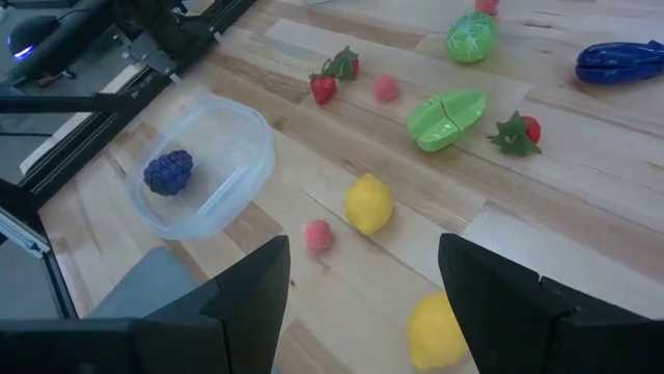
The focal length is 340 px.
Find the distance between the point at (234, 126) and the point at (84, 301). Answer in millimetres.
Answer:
about 277 mm
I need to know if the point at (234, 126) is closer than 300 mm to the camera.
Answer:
no
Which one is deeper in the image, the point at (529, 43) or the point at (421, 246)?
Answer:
the point at (529, 43)
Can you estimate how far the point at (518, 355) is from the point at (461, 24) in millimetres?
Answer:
about 363 mm
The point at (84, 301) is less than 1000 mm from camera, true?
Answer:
yes
